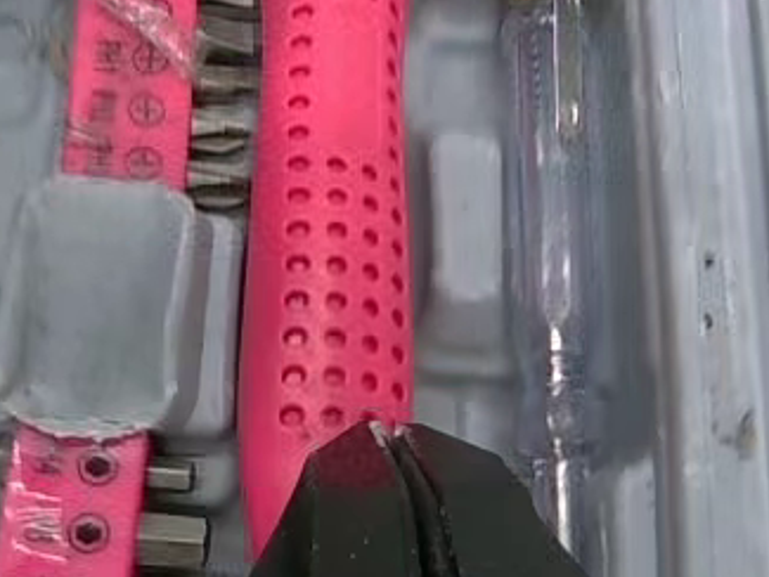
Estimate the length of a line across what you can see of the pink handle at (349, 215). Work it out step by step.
True size ≈ 2.0 cm
Edge pixels: (251, 215), (408, 215)
Apparent size = 408 - 251 = 157 px
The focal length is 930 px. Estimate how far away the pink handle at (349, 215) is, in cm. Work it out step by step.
Depth = focal length * true size / apparent size = 930 * 2.0 / 157 = 11.8 cm
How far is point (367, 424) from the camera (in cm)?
10.1
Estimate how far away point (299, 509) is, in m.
0.081
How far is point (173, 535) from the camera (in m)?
0.106
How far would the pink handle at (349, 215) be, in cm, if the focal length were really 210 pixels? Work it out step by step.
Depth = focal length * true size / apparent size = 210 * 2.0 / 157 = 2.7 cm
